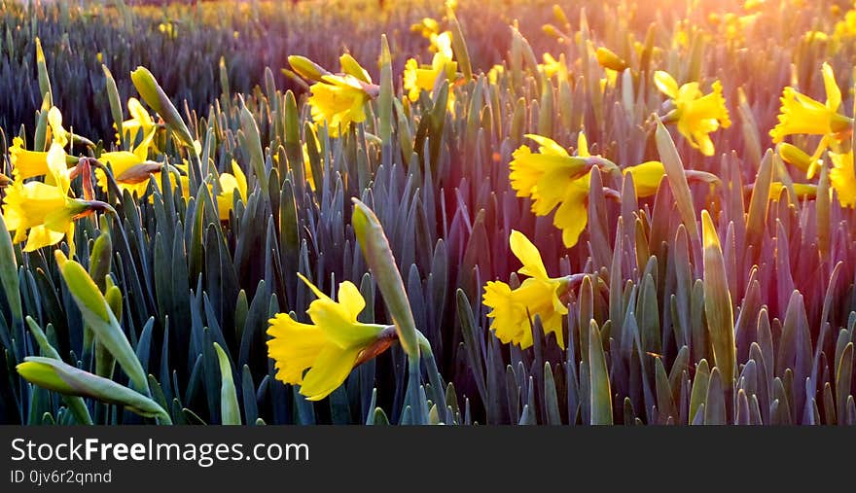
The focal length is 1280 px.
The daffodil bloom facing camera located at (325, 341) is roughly 7.5 centimeters across.
